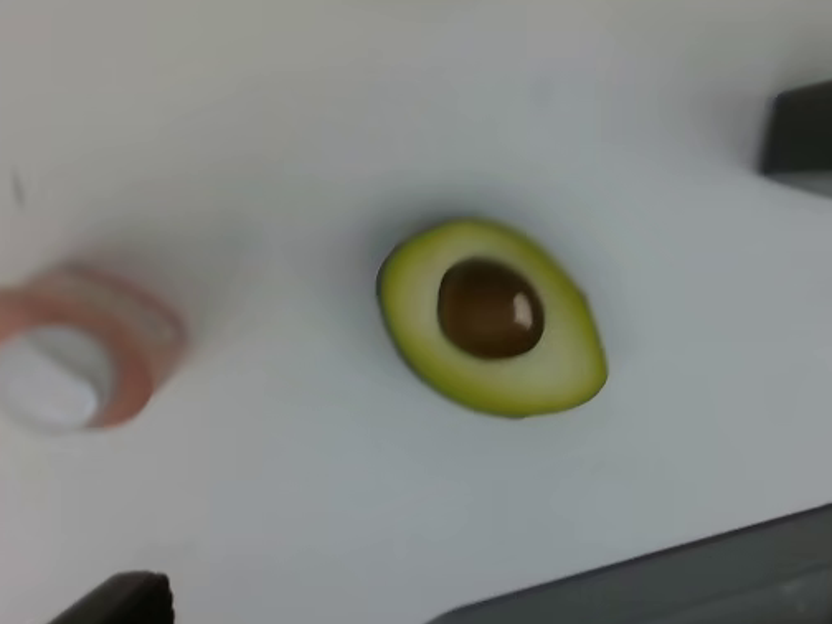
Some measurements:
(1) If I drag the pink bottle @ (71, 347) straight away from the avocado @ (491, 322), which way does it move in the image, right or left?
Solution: left
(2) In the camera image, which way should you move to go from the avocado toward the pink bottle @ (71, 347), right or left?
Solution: left
